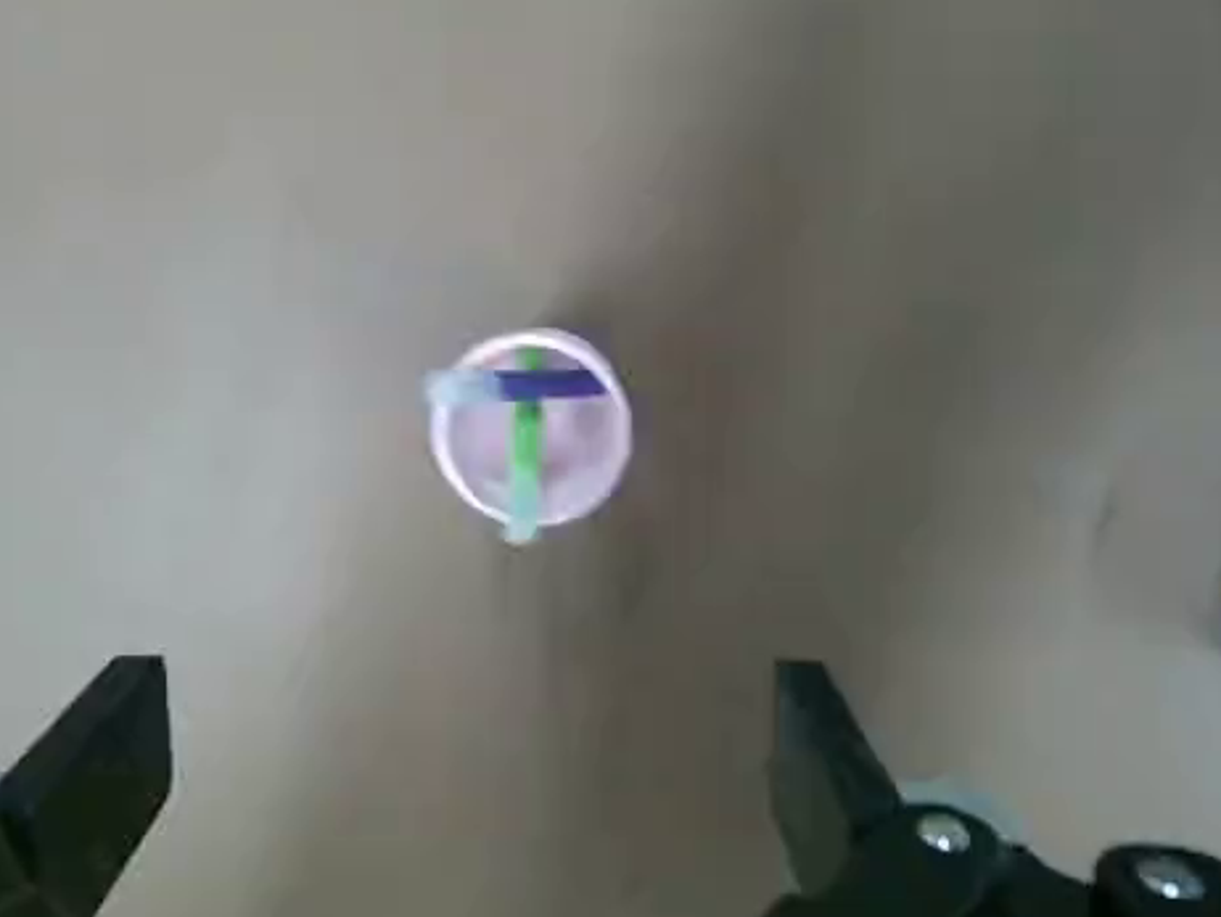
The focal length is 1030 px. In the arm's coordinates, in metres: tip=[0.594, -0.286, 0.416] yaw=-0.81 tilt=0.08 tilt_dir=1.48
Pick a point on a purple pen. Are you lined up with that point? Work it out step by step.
Purple pen: pixel (548, 387)
Going straight down, the gripper lands at: (565, 391)
Error right in the image ≈ -0.008 m
Error up in the image ≈ 0.003 m
Image right, in the arm's axes = (cos(yaw), sin(yaw)) = (cos(-0.81), sin(-0.81)) = (0.689, -0.724)
Image up, in the arm's axes = (-sin(yaw), cos(yaw)) = (0.724, 0.689)
Move = error right * image right + error up * image up = -0.008 * (0.689, -0.724) + 0.003 * (0.724, 0.689) = (-0.003, 0.008) m
Target = tip + move = (0.594, -0.286) + (-0.003, 0.008) = (0.591, -0.278) m
Length of the move = sqrt((-0.003)^2 + 0.008^2) = 0.009 m
Lined up (within 0.02 m)? 0.009 < 0.02, so yes
